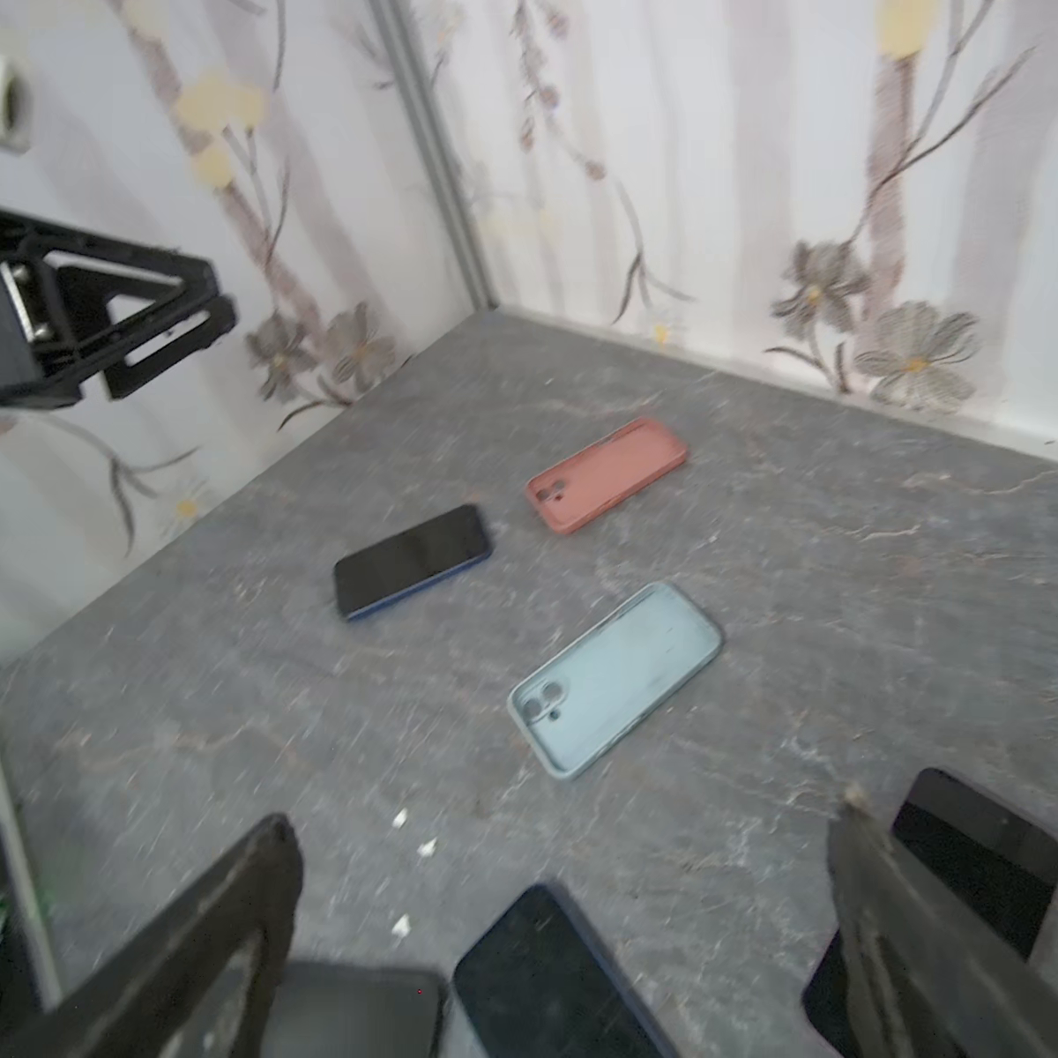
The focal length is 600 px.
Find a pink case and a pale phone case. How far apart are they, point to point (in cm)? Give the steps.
Pink case: at (627, 460), depth ≈ 58.3 cm
Pale phone case: at (579, 703), depth ≈ 42.7 cm
Difference in the image plane ≈ 18.1 cm
Depth difference = 58.3 − 42.7 = 15.6 cm
Straight-line distance = √(difference in the image plane² + depth difference²) = √(18.1² + 15.6²) = 23.9 cm
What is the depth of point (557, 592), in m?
0.499
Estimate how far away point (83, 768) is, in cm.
49.5
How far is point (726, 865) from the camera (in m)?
0.341
